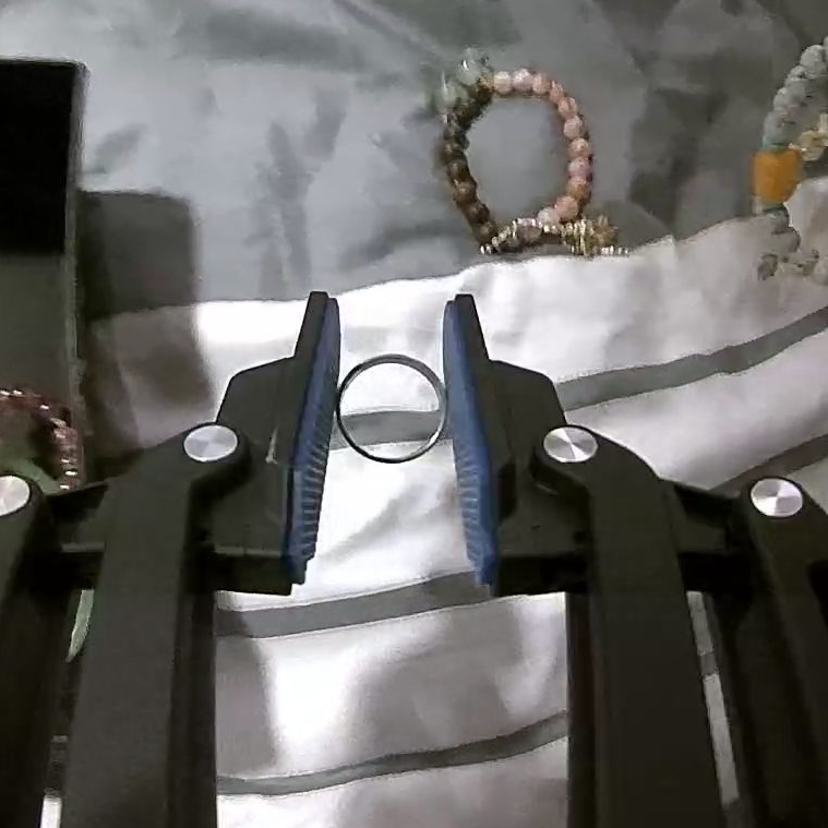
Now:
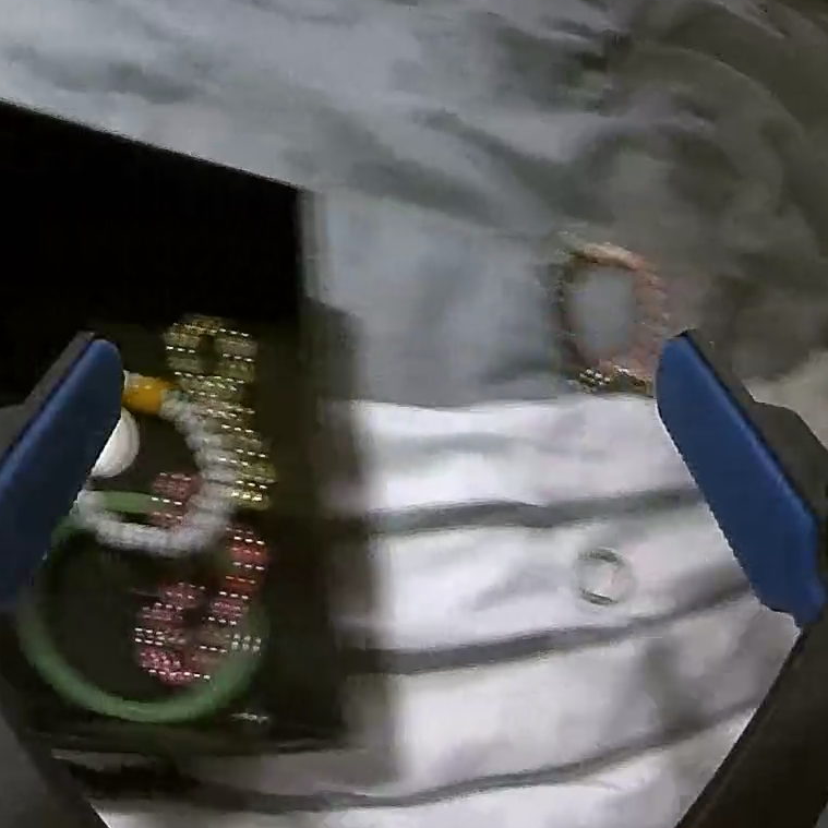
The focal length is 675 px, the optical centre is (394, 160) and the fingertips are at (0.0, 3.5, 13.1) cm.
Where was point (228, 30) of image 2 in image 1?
out of view
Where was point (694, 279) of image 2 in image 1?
[627, 99]
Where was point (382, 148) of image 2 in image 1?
[217, 4]
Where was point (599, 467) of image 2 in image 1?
[508, 354]
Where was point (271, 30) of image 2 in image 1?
out of view
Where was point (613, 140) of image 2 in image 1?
out of view
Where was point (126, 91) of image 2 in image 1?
out of view
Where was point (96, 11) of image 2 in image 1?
out of view
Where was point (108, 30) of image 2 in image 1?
out of view
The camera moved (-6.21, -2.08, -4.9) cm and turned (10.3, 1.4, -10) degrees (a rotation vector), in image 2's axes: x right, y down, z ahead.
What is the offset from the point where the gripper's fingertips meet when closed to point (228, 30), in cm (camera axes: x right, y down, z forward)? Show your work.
Same point in image 1: out of view, so can't triangulate
Estimated depth ≈ 33.0 cm
Right of the camera ≈ -8.4 cm
Down from the camera ≈ -6.6 cm
Offset = (right, down, depth) - fingertips = (-8.4, -6.6, 33.0) - (0.0, 3.5, 13.1) = (-8.4, -10.1, 19.9) cm
Is that point where the fingertips would close? no
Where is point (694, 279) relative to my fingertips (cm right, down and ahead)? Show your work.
Same point in image 1: (627, 99)
Lens distortion: too large to triangulate
Estimated depth ≈ 29.6 cm
Right of the camera ≈ 14.3 cm
Down from the camera ≈ 5.7 cm
Offset = (right, down, depth) - fingertips = (14.3, 5.7, 29.6) - (0.0, 3.5, 13.1) = (14.3, 2.2, 16.5) cm
Is that point where the fingertips would close? no
